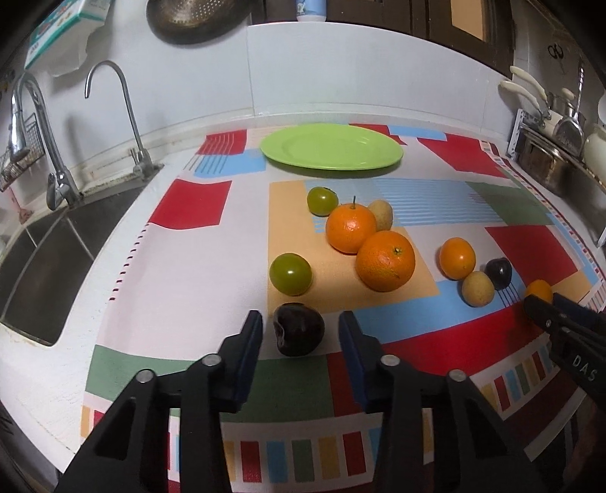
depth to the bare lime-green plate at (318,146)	34.4 cm
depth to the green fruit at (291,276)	14.3 cm
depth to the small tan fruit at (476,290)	12.7 cm
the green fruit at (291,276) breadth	2.8 cm
